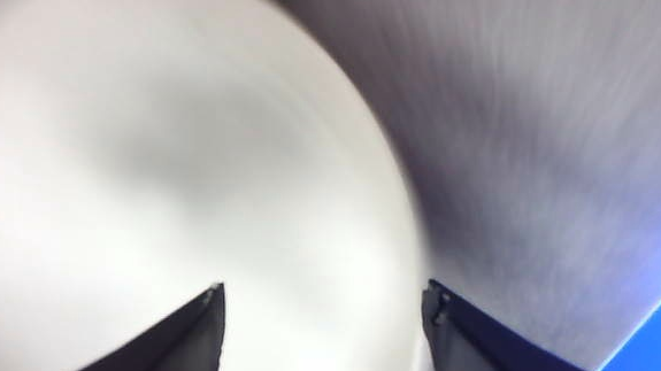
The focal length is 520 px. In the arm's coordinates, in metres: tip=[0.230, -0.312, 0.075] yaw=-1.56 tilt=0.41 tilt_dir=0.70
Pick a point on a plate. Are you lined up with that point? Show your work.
Plate: at (122, 147)
Spot straight below the gripper: (373, 272)
Gap right in the image ≈ -0.094 m
Gap up in the image ≈ 0.044 m
Image right, in the arm's axes = (cos(yaw), sin(yaw)) = (cos(-1.56), sin(-1.56)) = (0.011, -1.000)
Image up, in the arm's axes = (-sin(yaw), cos(yaw)) = (1.000, 0.011)
Move = gap right * image right + gap up * image up = -0.094 * (0.011, -1.000) + 0.044 * (1.000, 0.011) = (0.043, 0.094) m
Goal = tip + move = (0.230, -0.312) + (0.043, 0.094) = (0.273, -0.218) m
Length of the move = sqrt(0.043^2 + 0.094^2) = 0.103 m
Lined up (within 0.02 m)? 0.103 >= 0.02, so no
